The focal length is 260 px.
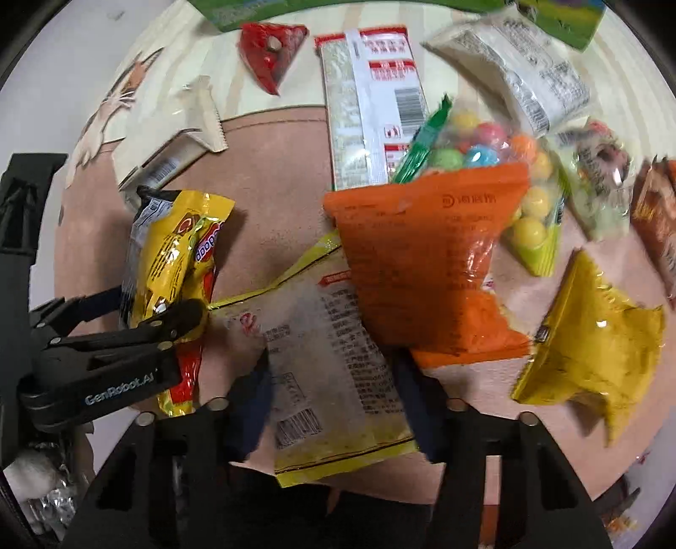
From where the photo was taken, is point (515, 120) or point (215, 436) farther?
point (515, 120)

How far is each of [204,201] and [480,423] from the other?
0.16 m

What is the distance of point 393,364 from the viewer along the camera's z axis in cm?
10.9

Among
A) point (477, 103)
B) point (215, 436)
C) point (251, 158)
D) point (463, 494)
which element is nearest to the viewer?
point (463, 494)

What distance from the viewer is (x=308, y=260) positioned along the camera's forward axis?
13.8 centimetres

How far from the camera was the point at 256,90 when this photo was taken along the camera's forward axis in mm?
137

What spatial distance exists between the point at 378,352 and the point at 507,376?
8.0 cm

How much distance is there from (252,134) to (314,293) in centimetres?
11.0

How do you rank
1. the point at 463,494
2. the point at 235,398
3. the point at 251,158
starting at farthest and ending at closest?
the point at 251,158
the point at 235,398
the point at 463,494

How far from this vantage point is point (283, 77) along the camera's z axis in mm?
131

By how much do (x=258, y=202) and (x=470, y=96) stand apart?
0.14 metres

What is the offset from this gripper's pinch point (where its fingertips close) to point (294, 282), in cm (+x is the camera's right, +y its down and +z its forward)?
(-2.3, -3.8, 1.0)

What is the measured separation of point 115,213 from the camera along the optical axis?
186mm

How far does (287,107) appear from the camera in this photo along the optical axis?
0.13 m

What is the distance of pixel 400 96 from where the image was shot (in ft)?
0.38

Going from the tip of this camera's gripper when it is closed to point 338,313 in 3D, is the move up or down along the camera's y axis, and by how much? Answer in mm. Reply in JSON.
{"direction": "up", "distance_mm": 23}

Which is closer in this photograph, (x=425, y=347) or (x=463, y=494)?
(x=463, y=494)

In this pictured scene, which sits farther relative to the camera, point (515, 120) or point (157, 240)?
point (157, 240)

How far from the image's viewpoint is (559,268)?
10.0 centimetres

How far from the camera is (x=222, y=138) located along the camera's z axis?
5.77 inches

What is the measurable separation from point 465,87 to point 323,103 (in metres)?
0.09

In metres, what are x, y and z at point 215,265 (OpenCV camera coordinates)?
(-0.075, -0.013, 0.154)

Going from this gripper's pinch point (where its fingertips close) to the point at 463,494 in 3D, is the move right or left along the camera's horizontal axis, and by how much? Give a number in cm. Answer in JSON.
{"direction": "right", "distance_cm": 2.9}

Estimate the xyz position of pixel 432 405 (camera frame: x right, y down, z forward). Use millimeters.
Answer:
(33, 40, 78)

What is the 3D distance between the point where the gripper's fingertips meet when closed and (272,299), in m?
0.05

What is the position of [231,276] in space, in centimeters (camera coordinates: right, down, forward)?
(-6.3, -0.6, 15.4)

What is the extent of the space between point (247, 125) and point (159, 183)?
0.09 metres
